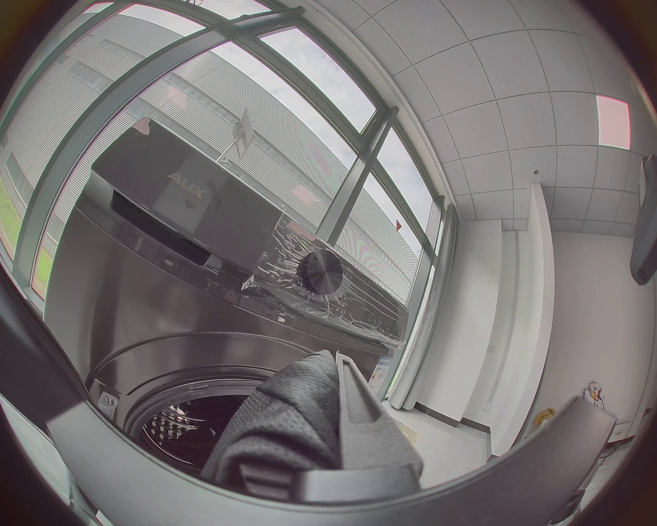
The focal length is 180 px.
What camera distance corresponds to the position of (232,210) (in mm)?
167

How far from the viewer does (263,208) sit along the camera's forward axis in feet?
0.631

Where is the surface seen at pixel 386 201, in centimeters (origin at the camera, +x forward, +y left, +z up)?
(159.6, -55.6, 57.4)

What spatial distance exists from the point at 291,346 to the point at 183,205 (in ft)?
0.675

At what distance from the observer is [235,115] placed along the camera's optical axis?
0.778 meters

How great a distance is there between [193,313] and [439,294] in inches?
94.20

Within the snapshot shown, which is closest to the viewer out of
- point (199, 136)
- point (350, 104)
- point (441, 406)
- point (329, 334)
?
point (329, 334)

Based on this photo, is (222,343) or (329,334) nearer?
(222,343)

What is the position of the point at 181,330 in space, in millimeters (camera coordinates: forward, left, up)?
(144, 151, -70)

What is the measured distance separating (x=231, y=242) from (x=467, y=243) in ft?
10.080

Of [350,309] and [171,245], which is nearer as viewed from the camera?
[171,245]

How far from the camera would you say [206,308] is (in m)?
0.158

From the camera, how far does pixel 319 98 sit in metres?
1.030

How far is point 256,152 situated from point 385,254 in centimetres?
136.2

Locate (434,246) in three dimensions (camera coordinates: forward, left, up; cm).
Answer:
(221.4, -145.0, 21.1)

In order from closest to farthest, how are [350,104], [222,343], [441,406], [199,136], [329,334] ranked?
[222,343]
[329,334]
[199,136]
[350,104]
[441,406]

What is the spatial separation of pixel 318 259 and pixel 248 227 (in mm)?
91

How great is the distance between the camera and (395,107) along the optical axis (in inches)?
58.60

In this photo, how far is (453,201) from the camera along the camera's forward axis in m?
2.284

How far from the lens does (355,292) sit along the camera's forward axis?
10.91 inches

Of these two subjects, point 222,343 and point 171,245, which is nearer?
point 171,245

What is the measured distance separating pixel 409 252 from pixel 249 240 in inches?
81.00

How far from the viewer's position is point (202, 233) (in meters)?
0.145
